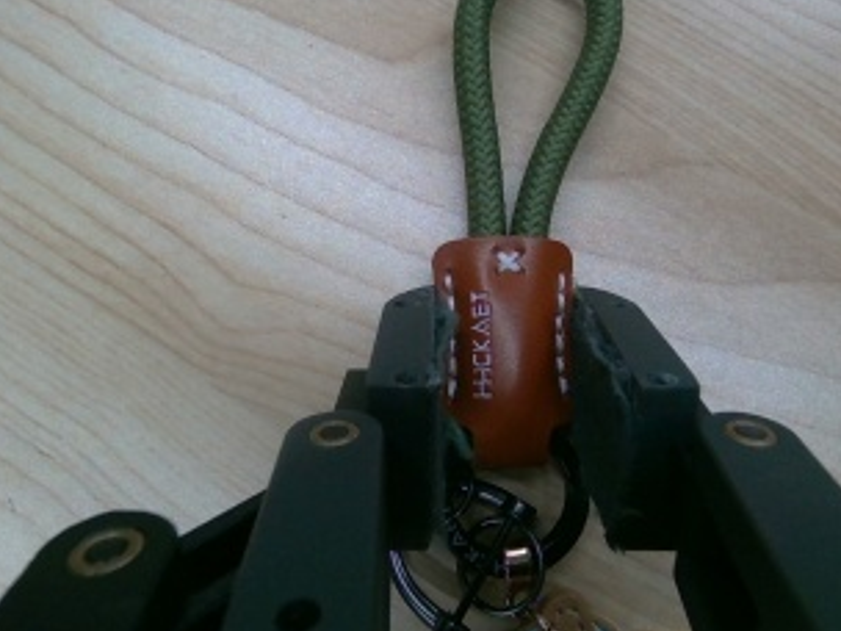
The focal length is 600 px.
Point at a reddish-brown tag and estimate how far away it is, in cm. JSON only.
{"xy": [502, 275], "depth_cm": 8.8}
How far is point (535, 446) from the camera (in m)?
0.088
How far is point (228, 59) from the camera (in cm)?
12.2
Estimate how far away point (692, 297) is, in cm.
11.5
